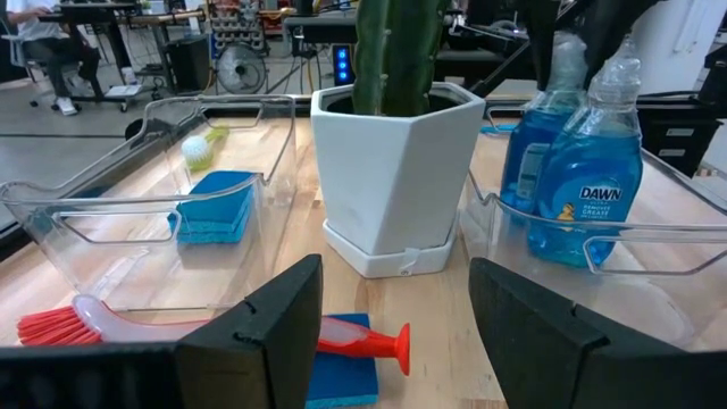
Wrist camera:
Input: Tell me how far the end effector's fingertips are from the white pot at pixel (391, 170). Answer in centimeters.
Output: 16.5
